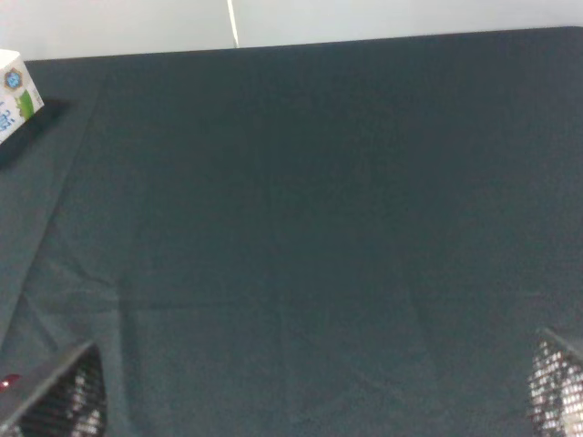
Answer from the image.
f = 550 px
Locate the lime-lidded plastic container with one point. lime-lidded plastic container not visible
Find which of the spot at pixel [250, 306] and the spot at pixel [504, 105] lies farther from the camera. the spot at pixel [504, 105]
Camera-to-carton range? 57.4 centimeters
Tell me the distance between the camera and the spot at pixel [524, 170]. 50.8 centimeters
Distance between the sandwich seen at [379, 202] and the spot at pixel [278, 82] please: not in frame
